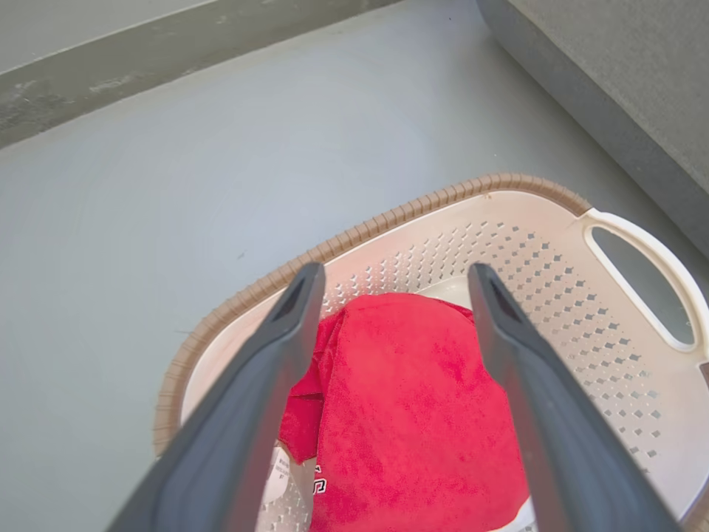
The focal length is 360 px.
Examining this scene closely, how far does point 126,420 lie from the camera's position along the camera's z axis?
0.31 m

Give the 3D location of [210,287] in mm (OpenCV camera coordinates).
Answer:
(-134, 19, 349)

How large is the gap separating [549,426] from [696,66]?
1.071ft

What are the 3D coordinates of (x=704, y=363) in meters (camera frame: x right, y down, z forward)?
(0.200, 0.056, 0.187)

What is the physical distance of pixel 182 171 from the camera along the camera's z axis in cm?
39.0

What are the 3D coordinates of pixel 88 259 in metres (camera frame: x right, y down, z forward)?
(-0.251, -0.006, 0.355)

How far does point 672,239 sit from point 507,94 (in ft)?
0.84

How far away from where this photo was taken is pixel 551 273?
0.862 feet

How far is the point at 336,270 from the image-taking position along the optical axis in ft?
0.74

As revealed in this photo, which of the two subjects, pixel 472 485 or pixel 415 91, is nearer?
pixel 472 485

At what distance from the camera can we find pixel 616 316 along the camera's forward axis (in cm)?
23.0

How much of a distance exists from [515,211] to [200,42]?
397mm

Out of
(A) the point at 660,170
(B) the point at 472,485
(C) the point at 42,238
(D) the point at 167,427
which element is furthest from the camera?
(C) the point at 42,238

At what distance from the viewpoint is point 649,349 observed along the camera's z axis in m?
0.22

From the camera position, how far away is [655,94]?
0.878 feet

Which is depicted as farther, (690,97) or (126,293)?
(126,293)

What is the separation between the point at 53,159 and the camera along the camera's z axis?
0.39 metres

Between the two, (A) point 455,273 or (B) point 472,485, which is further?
(A) point 455,273

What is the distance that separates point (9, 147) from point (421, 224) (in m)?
0.46

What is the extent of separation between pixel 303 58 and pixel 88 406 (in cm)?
43.3

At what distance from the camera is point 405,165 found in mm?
399

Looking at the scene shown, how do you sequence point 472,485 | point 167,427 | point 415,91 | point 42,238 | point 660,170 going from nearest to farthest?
1. point 167,427
2. point 472,485
3. point 660,170
4. point 42,238
5. point 415,91

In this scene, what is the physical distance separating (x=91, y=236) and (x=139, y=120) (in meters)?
0.14
